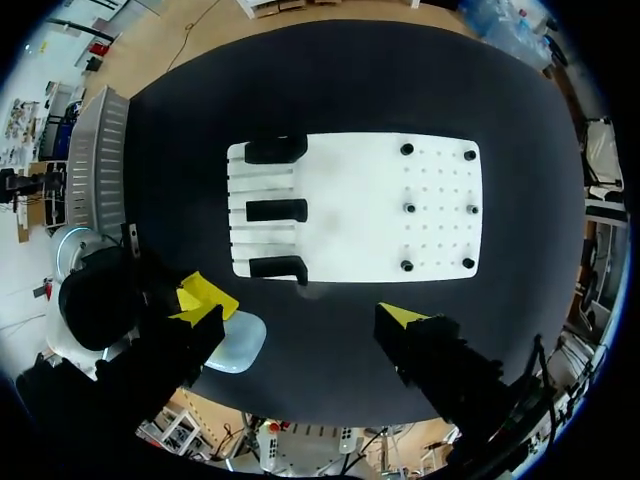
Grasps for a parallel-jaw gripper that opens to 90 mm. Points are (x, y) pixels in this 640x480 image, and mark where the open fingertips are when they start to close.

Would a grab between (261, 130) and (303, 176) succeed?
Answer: Yes

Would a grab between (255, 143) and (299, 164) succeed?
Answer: No

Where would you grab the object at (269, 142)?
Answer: [[280, 175], [281, 131]]

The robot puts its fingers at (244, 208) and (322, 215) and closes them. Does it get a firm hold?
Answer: Yes

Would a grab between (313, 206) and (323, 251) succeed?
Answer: No

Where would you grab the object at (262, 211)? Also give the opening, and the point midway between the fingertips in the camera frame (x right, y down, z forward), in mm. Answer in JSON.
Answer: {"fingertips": [[281, 189], [281, 230]], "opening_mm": 41, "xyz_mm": [-26, -24, 214]}

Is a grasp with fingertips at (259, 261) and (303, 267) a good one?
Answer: No

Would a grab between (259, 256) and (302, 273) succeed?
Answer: No

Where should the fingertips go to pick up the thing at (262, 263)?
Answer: [[280, 245], [283, 282]]

